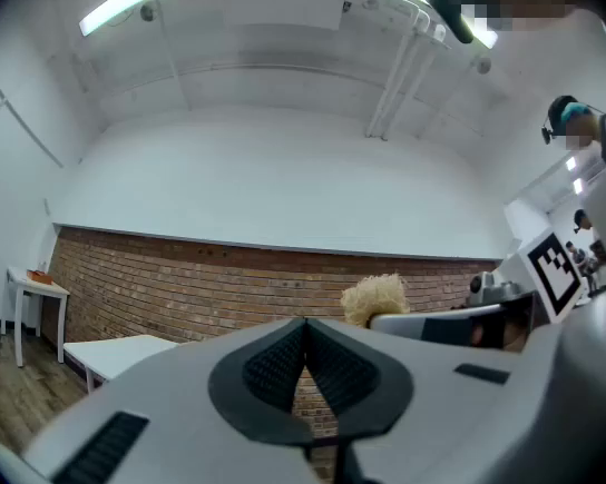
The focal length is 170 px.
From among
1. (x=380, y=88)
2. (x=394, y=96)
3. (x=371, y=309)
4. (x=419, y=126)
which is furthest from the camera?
(x=419, y=126)

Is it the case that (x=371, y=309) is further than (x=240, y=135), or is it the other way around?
(x=240, y=135)

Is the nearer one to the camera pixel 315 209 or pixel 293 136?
pixel 315 209

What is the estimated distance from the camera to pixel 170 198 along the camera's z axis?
1117mm

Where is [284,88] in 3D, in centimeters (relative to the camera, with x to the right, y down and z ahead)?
(-20.7, -171.5, 146.2)

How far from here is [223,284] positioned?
1.095 meters

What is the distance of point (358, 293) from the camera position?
5.26 inches

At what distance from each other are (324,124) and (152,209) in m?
1.881

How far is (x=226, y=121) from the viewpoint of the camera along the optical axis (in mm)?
1488

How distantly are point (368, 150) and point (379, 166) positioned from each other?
0.225m

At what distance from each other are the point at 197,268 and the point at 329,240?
3.175 ft

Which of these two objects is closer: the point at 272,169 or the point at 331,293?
the point at 331,293

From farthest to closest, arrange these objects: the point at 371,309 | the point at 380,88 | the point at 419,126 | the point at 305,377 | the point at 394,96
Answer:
the point at 419,126 > the point at 380,88 > the point at 394,96 > the point at 305,377 > the point at 371,309

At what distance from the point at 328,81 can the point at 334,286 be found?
2064 mm

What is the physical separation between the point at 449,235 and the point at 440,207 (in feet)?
1.007

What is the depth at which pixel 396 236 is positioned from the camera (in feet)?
4.010

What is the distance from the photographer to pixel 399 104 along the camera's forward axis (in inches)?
52.73

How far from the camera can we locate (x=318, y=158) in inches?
55.44

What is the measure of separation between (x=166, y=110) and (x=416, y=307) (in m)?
3.583

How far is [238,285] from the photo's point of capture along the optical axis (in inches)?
43.58

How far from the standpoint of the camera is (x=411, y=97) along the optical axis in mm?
1233

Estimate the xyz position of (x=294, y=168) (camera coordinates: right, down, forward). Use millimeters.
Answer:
(-70, -618, 1335)

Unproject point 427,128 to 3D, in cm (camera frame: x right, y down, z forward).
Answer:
(169.1, -152.9, 169.4)
